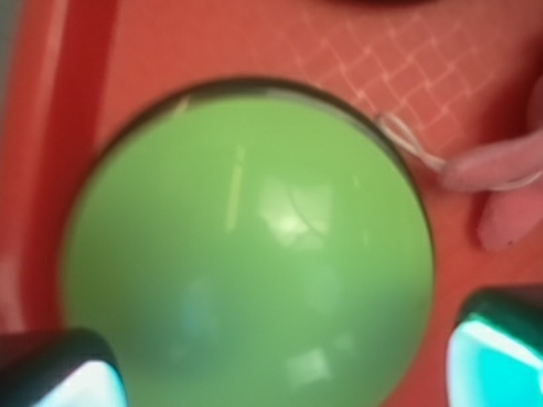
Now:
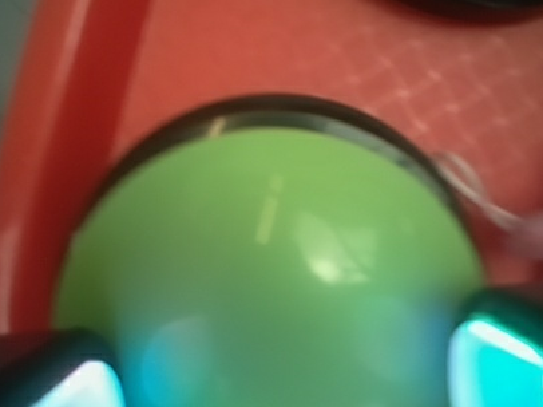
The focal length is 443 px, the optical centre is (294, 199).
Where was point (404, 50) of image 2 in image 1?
[340, 31]
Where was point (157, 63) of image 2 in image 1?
[127, 63]
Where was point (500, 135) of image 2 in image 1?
[428, 96]
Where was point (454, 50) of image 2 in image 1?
[381, 28]
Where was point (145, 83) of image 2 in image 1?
[118, 81]
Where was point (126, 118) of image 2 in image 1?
[104, 113]
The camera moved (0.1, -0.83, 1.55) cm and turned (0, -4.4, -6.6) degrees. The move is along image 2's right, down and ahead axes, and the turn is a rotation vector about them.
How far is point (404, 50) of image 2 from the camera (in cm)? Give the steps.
In image 1: (340, 31)
Lens distortion: small
Corrected for the turn = (340, 31) rotated by (0, 4.4, 6.6) degrees = (394, 37)
Shift in y = 37 - 50 = -13 px
Pixels from centre = 37 - 199 = -162 px
Depth = (focal length * move down - pixels from centre * move ahead) / shift = (443 * (-0.83) - (-162) * 1.55) / (-13) = (-367.69 - (-251.1)) / (-13) = -116.59 / (-13) = 9.0 cm
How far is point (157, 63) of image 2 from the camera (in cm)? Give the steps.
In image 1: (127, 63)
Lens distortion: small
Corrected for the turn = (127, 63) rotated by (0, 4.4, 6.6) degrees = (181, 50)
Shift in x = 181 - 157 = 24 px
Pixels from centre = 181 - 294 = -113 px
Depth = (focal length * move right - pixels from centre * move ahead) / shift = (443 * 0.1 - (-113) * 1.55) / 24 = (44.3 - (-175.15)) / 24 = 219.45 / 24 = 9.1 cm
